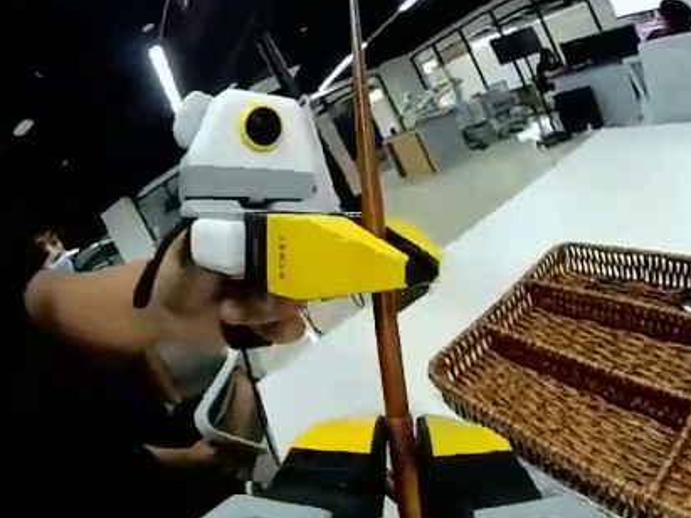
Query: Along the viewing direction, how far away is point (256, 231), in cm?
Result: 14
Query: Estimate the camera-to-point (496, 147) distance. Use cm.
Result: 476
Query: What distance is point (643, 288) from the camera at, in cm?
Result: 30
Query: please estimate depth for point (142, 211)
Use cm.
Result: 541
